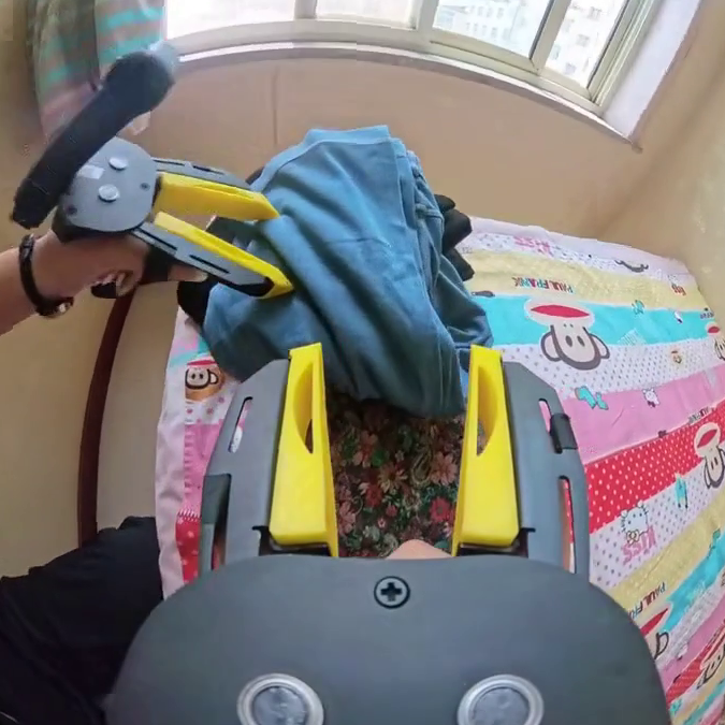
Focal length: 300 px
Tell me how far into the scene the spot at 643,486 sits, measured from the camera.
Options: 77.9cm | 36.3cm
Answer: 36.3cm
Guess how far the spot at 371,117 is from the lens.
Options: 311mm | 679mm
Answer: 679mm
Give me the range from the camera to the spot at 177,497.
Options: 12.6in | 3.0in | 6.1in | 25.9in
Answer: 12.6in
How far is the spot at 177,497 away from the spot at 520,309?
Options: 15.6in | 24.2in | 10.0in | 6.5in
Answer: 24.2in
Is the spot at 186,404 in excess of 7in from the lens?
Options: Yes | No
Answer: Yes
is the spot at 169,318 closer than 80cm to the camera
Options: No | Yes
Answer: No
